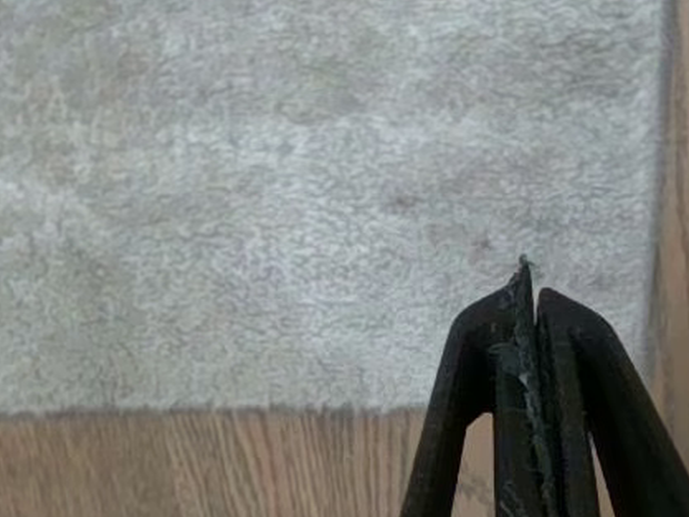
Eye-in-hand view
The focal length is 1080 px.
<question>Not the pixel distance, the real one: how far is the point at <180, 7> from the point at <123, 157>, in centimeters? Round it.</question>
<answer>7cm</answer>
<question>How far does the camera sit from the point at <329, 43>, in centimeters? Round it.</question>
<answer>44cm</answer>
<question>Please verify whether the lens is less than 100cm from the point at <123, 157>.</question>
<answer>yep</answer>
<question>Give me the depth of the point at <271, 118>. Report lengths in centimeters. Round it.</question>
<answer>45cm</answer>
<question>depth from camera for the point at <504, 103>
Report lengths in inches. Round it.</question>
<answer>17in</answer>
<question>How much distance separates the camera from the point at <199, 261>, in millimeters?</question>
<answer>476mm</answer>
